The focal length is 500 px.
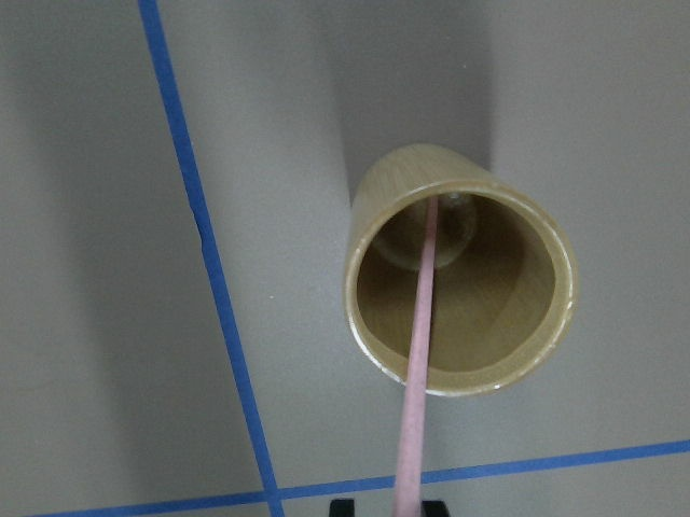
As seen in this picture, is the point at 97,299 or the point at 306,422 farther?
the point at 306,422

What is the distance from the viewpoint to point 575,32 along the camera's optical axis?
263 millimetres

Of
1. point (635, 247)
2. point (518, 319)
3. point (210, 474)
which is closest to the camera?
point (518, 319)

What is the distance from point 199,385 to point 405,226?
174 millimetres

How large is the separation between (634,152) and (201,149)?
0.807 ft

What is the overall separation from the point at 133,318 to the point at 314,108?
17.6 centimetres

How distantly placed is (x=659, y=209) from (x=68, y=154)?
0.345 meters

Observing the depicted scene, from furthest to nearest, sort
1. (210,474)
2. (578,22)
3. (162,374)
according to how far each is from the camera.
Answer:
(210,474)
(162,374)
(578,22)

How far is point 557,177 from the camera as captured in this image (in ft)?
0.938

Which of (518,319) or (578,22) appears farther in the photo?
(578,22)

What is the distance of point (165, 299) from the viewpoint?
1.036ft

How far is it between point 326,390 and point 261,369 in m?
0.045

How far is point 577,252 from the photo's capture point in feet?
0.983

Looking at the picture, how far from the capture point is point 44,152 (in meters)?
0.289

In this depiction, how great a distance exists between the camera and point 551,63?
0.878 ft

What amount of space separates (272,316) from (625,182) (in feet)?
0.738

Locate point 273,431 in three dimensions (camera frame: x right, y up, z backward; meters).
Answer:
(-0.050, -0.121, -0.344)

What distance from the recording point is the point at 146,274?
0.311 metres

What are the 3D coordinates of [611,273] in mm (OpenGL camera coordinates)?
(161, -10, -303)

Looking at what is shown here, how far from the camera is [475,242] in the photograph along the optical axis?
0.268 m

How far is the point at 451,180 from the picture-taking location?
15.0 cm

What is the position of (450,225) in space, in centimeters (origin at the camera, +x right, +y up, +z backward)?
(5.9, 1.8, -28.2)

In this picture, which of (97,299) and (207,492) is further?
(207,492)
